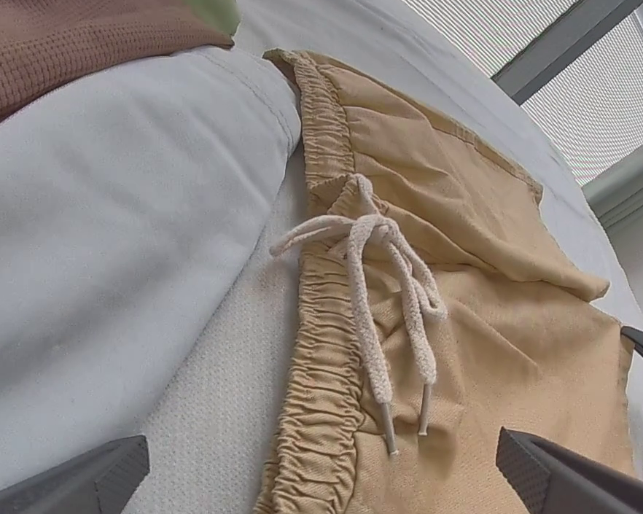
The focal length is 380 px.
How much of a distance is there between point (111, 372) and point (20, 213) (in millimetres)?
50

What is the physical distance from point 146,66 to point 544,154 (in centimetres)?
112.5

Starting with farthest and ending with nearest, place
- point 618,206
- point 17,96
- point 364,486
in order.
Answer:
1. point 618,206
2. point 364,486
3. point 17,96

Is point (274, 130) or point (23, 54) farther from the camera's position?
point (274, 130)

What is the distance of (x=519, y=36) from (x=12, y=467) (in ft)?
5.452

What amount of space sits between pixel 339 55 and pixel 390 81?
7.8 cm

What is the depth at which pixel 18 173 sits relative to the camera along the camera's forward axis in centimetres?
8.0

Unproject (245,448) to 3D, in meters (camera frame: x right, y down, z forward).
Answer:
(-0.027, 0.068, 0.125)

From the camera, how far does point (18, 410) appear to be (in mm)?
73

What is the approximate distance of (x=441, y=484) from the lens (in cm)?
16.4

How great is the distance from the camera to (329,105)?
0.738 ft

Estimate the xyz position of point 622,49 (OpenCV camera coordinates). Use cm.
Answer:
(116.2, -79.1, 110.6)

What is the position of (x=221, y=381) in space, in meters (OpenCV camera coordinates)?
(-0.037, 0.046, 0.134)

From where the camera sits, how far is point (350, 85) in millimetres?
241

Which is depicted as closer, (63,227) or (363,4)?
(63,227)

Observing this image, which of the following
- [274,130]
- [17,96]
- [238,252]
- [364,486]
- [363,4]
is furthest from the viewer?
[363,4]

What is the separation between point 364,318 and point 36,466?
0.402 feet

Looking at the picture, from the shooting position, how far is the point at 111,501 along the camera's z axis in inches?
2.82

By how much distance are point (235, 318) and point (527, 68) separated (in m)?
1.549

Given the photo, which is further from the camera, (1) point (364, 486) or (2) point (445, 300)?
(2) point (445, 300)

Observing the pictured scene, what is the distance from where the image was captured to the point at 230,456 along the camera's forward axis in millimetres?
120

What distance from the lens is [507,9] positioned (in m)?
1.123

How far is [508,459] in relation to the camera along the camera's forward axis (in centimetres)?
8.9
